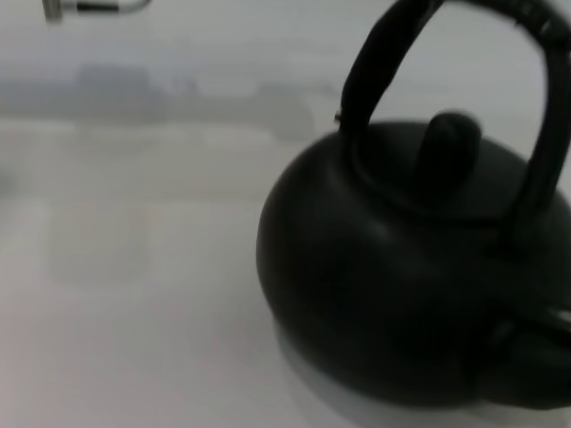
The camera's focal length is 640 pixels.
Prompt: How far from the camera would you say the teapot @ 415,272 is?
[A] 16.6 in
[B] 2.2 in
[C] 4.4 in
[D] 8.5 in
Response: [D] 8.5 in

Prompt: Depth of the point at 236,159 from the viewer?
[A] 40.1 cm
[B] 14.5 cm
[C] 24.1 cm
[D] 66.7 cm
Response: [A] 40.1 cm

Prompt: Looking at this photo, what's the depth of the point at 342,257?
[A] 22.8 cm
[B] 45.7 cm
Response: [A] 22.8 cm

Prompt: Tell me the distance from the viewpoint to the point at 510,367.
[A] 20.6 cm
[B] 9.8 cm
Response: [A] 20.6 cm

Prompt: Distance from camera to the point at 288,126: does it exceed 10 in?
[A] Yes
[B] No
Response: [A] Yes

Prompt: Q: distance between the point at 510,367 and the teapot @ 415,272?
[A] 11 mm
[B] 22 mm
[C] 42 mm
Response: [C] 42 mm

